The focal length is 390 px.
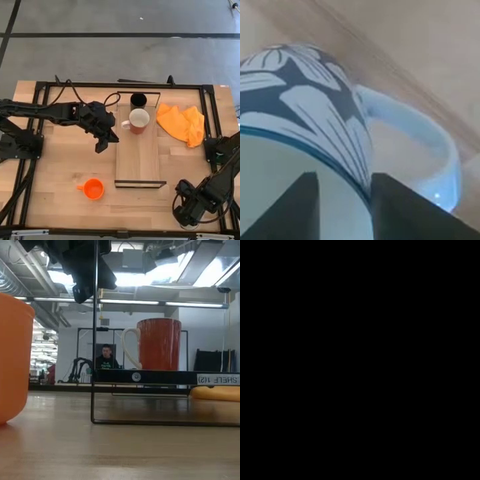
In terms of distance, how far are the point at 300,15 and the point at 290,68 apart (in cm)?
6.2

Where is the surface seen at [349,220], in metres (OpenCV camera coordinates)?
(-0.003, 0.030, 0.119)

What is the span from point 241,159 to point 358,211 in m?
0.038

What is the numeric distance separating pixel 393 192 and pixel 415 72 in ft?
0.424

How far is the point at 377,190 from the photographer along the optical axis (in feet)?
0.326

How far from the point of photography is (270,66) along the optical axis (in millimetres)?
144

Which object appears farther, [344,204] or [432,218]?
[344,204]

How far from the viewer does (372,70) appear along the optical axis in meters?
0.212

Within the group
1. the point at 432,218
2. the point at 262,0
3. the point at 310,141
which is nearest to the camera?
the point at 432,218

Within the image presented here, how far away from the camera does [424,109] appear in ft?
0.730

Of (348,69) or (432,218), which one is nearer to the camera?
(432,218)

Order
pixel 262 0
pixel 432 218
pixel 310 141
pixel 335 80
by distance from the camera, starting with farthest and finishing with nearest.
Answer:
pixel 262 0 > pixel 335 80 > pixel 310 141 > pixel 432 218

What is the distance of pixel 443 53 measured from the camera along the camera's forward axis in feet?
0.679

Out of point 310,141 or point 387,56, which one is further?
point 387,56

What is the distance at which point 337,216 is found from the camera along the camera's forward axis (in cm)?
11.9

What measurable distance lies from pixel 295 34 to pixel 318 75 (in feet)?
0.206

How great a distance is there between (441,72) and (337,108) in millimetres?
95

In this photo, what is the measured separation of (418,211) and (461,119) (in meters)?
0.153

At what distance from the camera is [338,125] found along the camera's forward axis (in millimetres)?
124

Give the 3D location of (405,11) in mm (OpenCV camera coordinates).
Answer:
(22, -53, 197)

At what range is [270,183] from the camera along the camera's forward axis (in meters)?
0.119

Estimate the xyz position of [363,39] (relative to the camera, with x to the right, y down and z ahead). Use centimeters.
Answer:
(0.1, -4.1, 20.4)

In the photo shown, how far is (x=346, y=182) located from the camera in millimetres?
112
